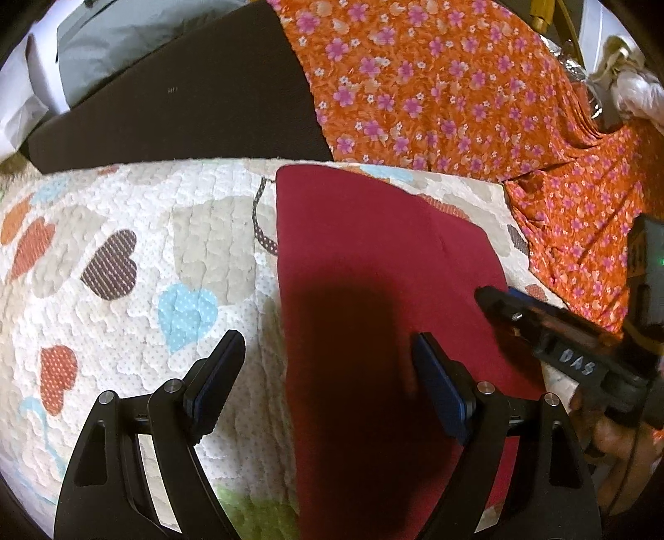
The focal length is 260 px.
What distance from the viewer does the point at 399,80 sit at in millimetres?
282

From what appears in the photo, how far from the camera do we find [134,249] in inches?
7.25

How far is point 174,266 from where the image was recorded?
18.5cm

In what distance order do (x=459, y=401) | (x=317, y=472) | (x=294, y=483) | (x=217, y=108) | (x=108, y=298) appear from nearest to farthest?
(x=459, y=401) < (x=317, y=472) < (x=294, y=483) < (x=108, y=298) < (x=217, y=108)

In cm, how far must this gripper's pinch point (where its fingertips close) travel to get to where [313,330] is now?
1.2

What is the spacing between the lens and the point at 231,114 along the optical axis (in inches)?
11.36

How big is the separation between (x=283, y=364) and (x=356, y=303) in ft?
0.212

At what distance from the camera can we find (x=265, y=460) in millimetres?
113

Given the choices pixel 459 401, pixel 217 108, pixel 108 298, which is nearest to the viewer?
pixel 459 401

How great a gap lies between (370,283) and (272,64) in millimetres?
314

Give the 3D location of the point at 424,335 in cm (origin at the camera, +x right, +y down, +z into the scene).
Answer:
(4.4, 2.8, 10.9)

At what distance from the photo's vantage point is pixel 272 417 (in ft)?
0.431

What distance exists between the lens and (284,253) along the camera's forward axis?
153 millimetres

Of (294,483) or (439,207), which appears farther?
(439,207)

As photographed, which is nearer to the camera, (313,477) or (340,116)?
(313,477)

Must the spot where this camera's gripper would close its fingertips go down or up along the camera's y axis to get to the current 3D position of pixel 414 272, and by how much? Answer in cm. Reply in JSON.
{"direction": "up", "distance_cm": 3.5}

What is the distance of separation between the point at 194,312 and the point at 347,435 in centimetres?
13.2

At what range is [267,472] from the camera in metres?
0.108

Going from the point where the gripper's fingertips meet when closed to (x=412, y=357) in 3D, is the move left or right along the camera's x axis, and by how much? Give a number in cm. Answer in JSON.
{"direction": "right", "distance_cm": 4.1}

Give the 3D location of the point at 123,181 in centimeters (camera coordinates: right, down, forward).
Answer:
(-26.2, -11.6, 23.2)

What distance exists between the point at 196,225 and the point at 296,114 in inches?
8.60

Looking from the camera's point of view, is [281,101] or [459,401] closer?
[459,401]

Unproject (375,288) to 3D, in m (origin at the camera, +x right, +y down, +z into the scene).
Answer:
(0.026, 0.008, 0.140)

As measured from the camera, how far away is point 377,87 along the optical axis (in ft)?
0.960

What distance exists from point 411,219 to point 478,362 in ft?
0.358

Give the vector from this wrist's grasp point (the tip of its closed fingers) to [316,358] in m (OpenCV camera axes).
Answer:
(-0.006, 0.005, -0.015)

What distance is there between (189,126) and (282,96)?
138mm
